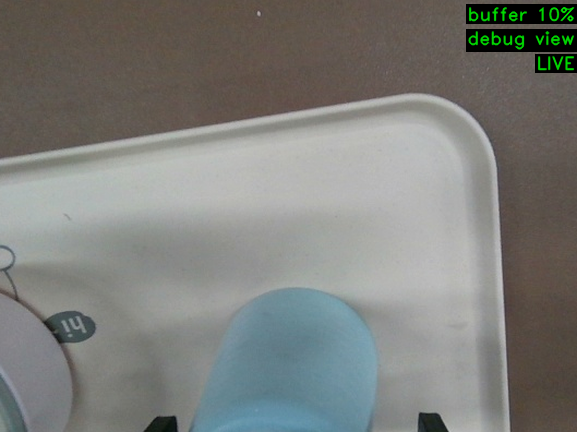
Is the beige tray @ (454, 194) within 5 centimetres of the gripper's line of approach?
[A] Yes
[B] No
B
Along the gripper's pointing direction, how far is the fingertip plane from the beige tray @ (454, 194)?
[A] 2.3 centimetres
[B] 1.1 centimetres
A
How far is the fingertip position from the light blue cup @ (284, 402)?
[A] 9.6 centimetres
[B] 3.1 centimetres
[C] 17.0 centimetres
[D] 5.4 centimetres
D
